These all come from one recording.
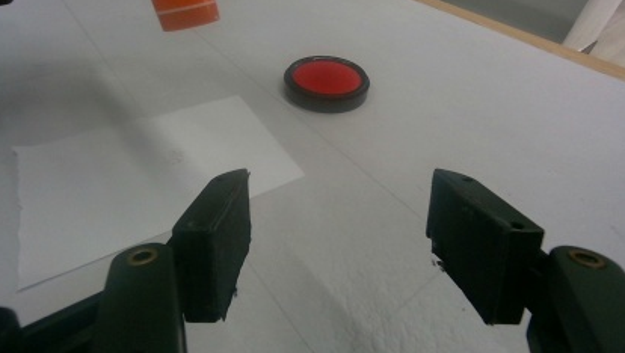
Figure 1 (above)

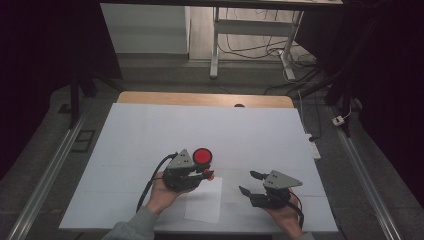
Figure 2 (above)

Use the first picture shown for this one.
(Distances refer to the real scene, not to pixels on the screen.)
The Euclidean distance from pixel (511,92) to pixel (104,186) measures 32.0 centimeters.
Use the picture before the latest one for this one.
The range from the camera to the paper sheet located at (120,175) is 19.3 centimeters.
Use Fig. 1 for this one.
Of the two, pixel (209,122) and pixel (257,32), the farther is pixel (257,32).
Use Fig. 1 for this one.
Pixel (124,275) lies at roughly 6.0 centimeters from the camera.
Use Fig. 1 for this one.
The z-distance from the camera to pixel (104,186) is 18.6 centimeters.
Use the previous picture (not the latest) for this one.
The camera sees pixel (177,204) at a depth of 18.1 centimeters.
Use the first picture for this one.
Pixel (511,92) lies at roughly 28.7 centimeters from the camera.
